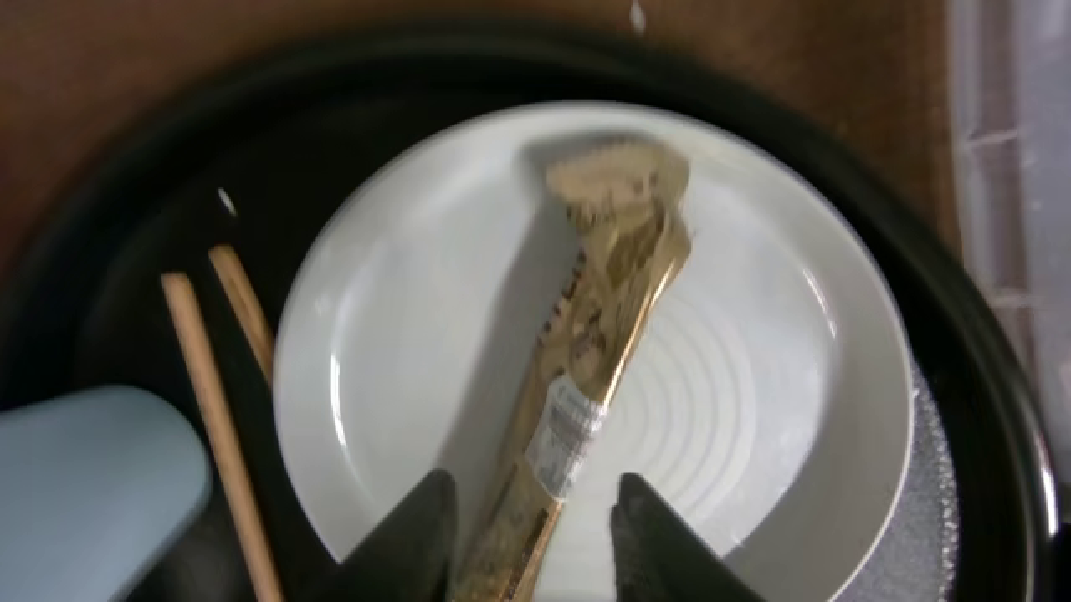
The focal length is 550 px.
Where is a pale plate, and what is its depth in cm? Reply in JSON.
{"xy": [760, 420], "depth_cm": 17.4}
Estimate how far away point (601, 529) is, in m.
0.190
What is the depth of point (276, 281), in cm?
18.8
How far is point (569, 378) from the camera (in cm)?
15.1
